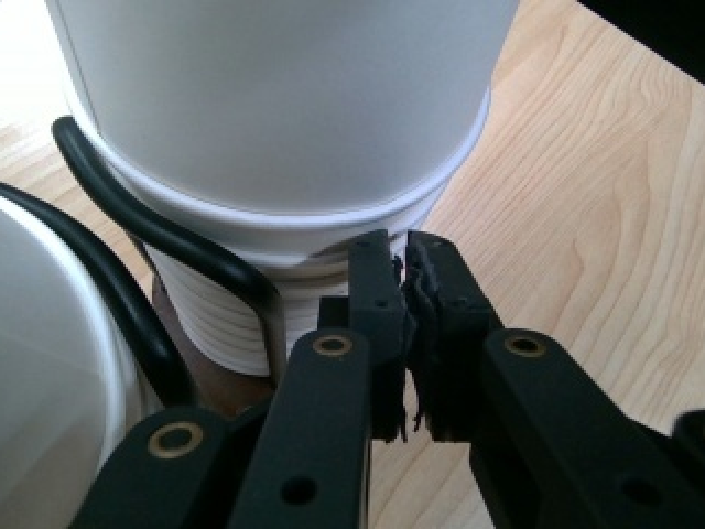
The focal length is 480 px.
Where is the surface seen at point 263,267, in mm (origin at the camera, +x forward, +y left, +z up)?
(98, 18, -1)

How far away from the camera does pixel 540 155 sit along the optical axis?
11.60 inches

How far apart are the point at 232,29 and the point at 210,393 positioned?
15.8 centimetres

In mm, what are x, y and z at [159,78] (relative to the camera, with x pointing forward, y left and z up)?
(75, 30, 29)

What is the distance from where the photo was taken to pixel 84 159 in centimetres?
10.1

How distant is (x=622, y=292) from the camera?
0.26 metres

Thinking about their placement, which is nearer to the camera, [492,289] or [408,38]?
[408,38]

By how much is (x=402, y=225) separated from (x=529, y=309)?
0.546ft

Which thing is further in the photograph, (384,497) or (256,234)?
(384,497)

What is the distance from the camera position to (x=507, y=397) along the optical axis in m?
0.06

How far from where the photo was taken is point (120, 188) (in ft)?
0.33

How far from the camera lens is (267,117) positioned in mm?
79

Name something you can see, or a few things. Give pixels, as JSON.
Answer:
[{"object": "black cable", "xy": [159, 232]}]

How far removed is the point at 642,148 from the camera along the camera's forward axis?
1.020ft

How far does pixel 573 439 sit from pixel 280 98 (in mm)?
62

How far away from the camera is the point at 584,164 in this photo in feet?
0.98

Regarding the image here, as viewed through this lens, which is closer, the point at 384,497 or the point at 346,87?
the point at 346,87

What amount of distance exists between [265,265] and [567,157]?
26.4 centimetres
